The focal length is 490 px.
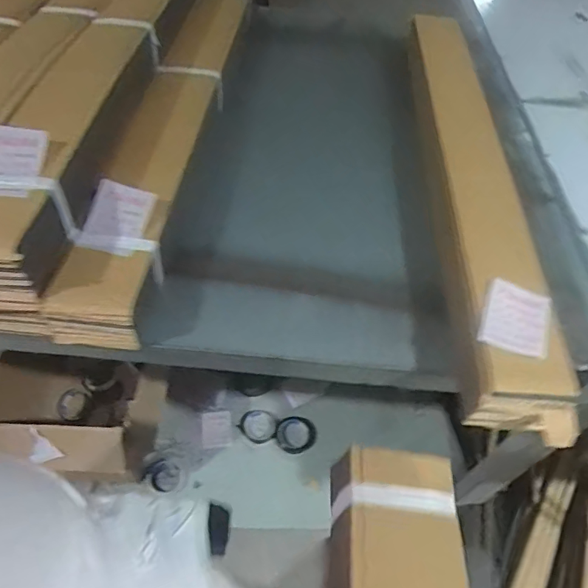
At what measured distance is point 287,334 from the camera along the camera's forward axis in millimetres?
665

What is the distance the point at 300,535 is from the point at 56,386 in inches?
29.51

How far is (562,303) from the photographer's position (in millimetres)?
712

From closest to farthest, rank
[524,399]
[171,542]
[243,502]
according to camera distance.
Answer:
[171,542]
[524,399]
[243,502]

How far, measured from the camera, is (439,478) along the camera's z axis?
49.1 cm

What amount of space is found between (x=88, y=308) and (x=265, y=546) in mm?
827

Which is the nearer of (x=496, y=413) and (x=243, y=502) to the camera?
(x=496, y=413)

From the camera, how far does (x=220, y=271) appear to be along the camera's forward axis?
754mm

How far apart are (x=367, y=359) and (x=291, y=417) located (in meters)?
0.76

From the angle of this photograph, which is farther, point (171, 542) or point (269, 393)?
point (269, 393)

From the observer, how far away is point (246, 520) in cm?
125.4

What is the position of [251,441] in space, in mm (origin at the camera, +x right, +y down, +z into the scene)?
(-118, 408, 1339)

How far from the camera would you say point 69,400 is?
4.346ft

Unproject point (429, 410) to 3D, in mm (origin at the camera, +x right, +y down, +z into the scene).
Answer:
(380, 328, 1361)

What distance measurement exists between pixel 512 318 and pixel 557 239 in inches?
10.61

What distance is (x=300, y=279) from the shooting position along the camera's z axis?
2.502ft

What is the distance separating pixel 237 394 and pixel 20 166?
949 millimetres

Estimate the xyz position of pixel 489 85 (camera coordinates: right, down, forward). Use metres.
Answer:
(0.455, -0.483, 1.128)

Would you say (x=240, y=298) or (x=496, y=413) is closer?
(x=496, y=413)

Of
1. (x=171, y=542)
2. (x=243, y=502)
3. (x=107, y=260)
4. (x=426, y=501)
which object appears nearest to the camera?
(x=171, y=542)

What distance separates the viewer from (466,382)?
2.174 ft

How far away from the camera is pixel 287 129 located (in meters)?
1.22

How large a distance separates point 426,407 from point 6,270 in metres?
1.14
